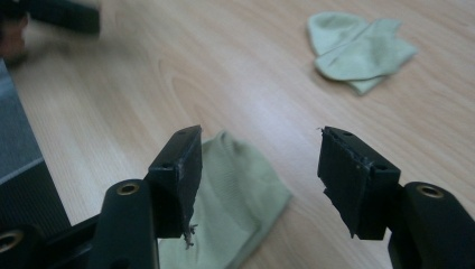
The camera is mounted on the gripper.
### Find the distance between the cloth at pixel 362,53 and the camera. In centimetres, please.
I'd estimate 22.6 centimetres.

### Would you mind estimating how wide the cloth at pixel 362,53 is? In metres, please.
Somewhere near 0.090 metres.

